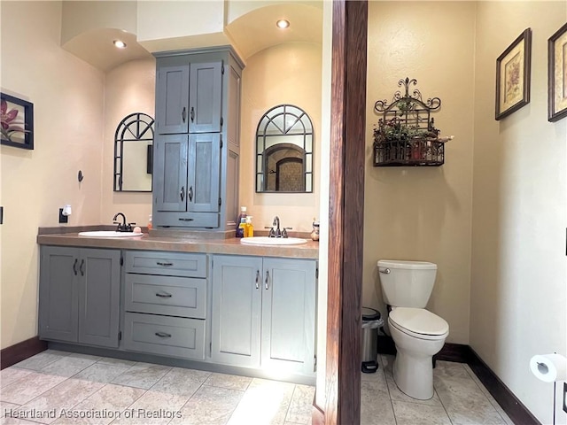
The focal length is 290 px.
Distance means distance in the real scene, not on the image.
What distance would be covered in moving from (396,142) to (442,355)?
1.63m

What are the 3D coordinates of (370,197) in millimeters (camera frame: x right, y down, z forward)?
(698, -124, 2305)

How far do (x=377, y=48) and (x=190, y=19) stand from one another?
1455 mm

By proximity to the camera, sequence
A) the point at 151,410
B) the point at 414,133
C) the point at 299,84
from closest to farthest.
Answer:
1. the point at 151,410
2. the point at 414,133
3. the point at 299,84

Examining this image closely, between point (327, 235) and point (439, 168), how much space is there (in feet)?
4.46

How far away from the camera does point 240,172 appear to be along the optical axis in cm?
253

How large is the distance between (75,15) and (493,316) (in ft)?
12.5

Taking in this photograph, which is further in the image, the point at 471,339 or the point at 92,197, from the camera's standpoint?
the point at 92,197

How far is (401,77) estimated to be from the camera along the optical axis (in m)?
2.26

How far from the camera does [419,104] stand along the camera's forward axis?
2.23m

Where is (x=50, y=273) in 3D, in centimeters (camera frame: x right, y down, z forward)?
(-177, 46, 220)

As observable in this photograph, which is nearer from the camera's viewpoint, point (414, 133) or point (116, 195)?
point (414, 133)

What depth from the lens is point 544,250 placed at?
1367 millimetres

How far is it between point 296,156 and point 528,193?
1.53 metres

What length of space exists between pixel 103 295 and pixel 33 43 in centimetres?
195

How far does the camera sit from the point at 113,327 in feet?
6.78

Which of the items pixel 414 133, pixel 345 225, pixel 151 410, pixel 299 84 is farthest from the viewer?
pixel 299 84

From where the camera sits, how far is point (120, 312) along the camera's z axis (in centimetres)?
206

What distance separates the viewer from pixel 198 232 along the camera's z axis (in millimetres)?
2297

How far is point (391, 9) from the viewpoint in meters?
2.28

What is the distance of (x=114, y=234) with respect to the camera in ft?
8.18

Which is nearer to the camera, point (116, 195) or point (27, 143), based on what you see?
point (27, 143)

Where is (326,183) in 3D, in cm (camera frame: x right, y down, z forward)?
(20, -14, 137)
